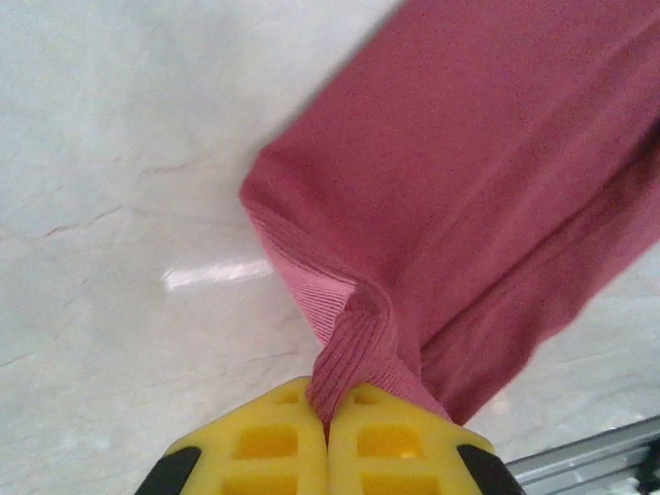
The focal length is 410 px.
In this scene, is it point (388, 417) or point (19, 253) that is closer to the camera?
point (388, 417)

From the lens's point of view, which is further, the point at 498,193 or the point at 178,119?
the point at 498,193

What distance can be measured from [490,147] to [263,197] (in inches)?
3.98

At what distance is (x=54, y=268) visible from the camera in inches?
5.86

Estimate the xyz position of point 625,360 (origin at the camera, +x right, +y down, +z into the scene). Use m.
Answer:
(0.216, 0.080, 0.286)

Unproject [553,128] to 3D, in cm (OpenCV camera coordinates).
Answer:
(10.3, -5.4, 18.0)

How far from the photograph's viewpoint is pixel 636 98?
0.186 metres

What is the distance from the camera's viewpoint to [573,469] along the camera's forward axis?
0.340 m

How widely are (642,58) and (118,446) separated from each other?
11.82 inches

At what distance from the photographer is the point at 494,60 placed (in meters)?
0.160

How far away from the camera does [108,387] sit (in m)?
0.178

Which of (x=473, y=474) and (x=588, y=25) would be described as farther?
(x=588, y=25)

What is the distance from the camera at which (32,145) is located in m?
0.130

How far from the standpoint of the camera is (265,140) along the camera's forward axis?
5.90 inches

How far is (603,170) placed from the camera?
20.1 cm

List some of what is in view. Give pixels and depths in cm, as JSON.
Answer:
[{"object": "cloth", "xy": [474, 175], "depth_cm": 17.9}]

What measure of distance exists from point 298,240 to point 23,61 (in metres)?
0.101

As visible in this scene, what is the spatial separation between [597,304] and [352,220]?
0.593ft
